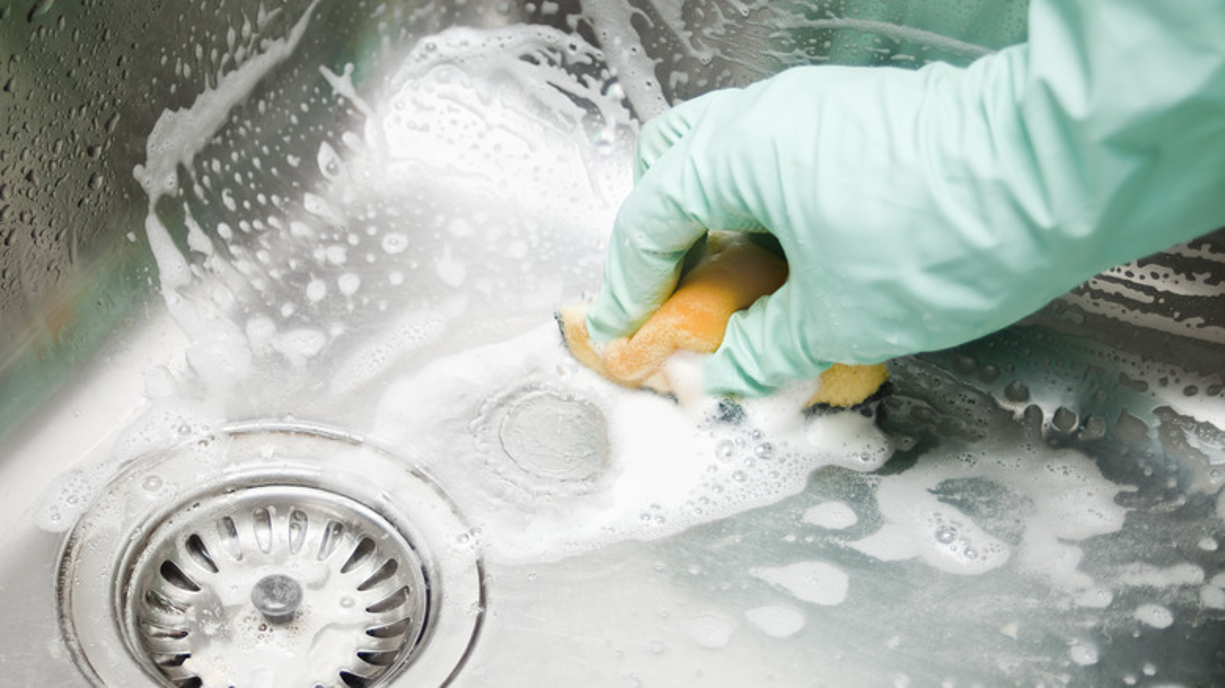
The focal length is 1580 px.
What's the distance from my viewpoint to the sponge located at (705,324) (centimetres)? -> 45
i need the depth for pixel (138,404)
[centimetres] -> 46
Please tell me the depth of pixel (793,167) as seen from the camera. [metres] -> 0.40
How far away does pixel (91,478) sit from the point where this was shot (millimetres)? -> 441
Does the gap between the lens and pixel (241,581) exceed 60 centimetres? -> No
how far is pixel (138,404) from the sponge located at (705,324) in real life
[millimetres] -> 165
